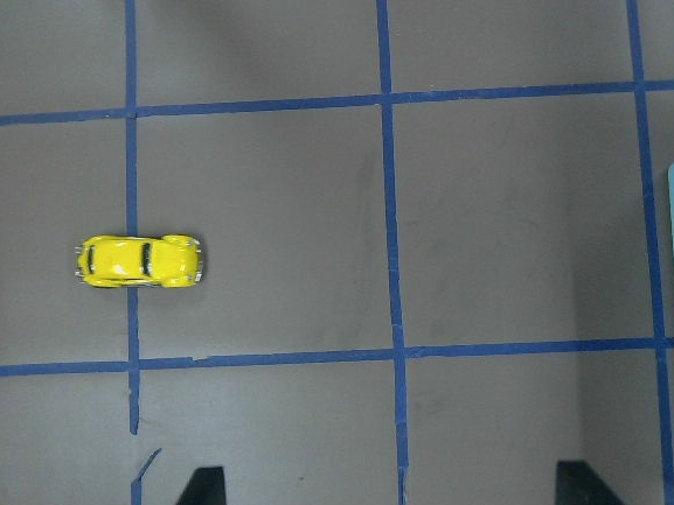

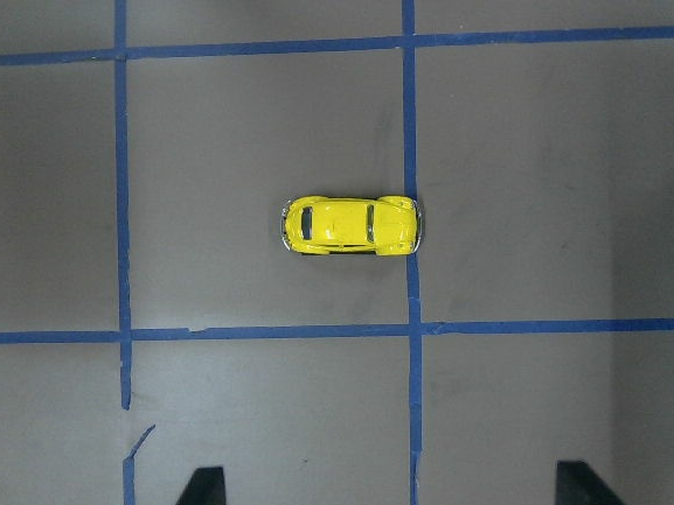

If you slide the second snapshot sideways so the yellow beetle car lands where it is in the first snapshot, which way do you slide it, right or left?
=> left
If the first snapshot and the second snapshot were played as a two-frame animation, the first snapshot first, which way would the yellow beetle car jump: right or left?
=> right
